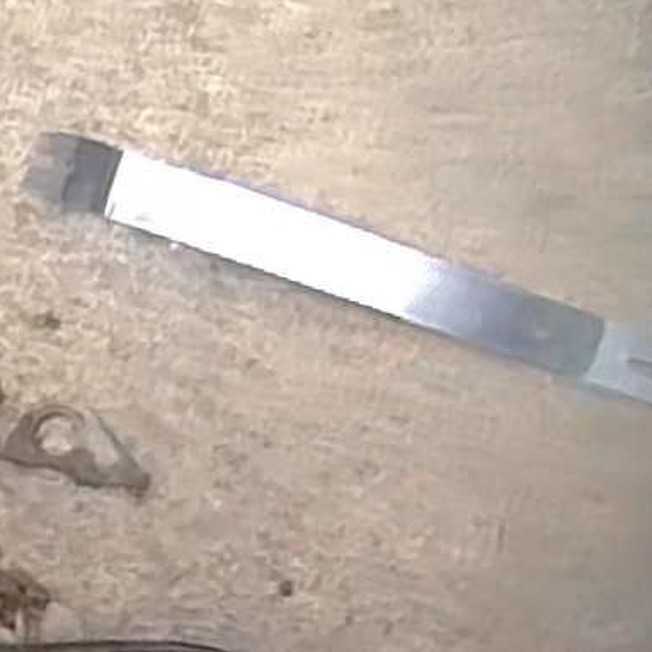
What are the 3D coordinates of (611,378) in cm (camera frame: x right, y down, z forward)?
(10.1, 1.9, 41.3)

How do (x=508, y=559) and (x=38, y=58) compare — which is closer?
(x=38, y=58)

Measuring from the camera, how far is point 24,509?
1.256 feet

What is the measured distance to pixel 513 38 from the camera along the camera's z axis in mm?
402

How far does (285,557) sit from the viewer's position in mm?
398

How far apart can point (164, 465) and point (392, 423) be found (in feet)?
0.264

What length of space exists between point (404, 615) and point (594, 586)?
73 mm

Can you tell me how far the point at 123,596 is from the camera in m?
0.390

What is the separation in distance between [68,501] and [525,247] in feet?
0.593

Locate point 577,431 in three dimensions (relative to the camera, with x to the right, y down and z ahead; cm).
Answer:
(9.0, 3.8, 41.5)

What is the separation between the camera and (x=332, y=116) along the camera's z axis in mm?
393

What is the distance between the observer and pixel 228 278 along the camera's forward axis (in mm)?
393

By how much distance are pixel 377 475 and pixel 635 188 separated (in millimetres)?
138

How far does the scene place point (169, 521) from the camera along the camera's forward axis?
39.4 cm

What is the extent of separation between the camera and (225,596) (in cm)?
39.6

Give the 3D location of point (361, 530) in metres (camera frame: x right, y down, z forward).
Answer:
(0.012, 0.072, 0.403)

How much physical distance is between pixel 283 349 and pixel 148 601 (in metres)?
0.098

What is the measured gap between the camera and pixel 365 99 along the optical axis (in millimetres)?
394

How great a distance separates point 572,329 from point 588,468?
52 mm
